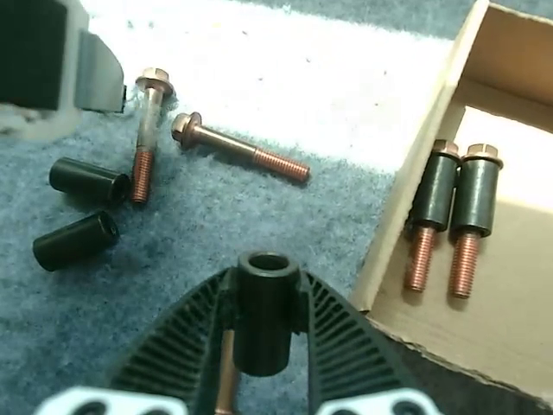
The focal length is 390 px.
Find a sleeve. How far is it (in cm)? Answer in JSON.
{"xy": [261, 324], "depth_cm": 11.3}
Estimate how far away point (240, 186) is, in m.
0.21
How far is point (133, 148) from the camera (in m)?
0.21
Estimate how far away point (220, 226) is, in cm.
19.9
